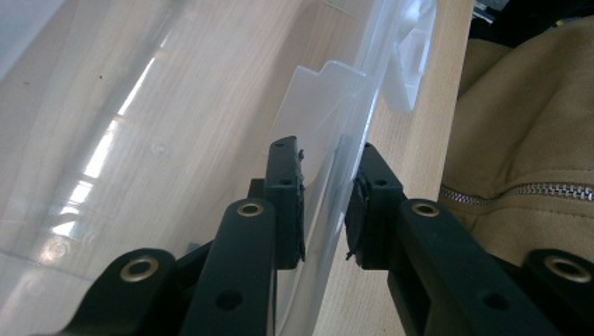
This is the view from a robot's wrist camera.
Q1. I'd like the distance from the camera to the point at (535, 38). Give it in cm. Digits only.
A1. 25.5

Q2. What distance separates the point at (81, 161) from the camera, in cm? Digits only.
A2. 15.7

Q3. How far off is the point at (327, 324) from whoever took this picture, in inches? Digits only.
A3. 6.5

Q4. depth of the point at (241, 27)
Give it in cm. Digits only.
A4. 19.5

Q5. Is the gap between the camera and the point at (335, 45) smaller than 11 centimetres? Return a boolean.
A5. false

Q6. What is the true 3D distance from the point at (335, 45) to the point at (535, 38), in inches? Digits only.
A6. 7.2

